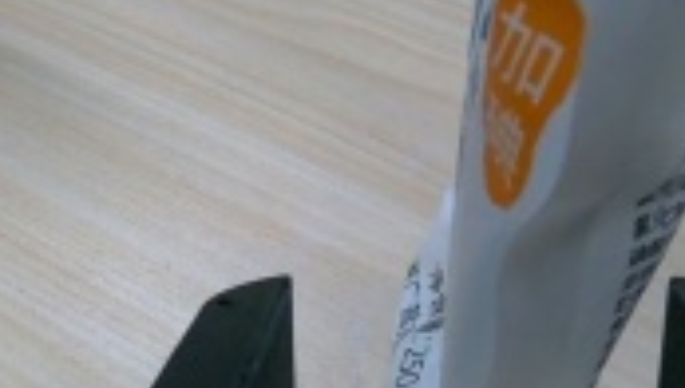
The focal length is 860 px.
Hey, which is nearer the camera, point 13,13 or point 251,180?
point 251,180
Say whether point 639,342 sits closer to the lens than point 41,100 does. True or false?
true
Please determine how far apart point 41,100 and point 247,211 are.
7.0cm
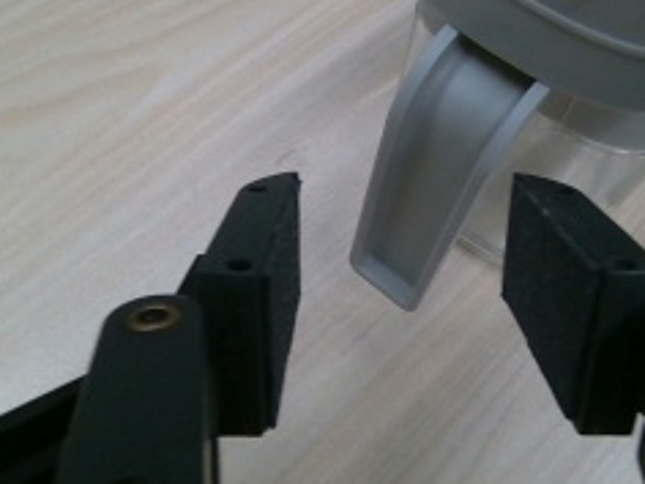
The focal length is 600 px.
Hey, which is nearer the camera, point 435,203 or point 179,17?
point 435,203
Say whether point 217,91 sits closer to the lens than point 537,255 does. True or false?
false
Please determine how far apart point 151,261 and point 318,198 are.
5.5cm
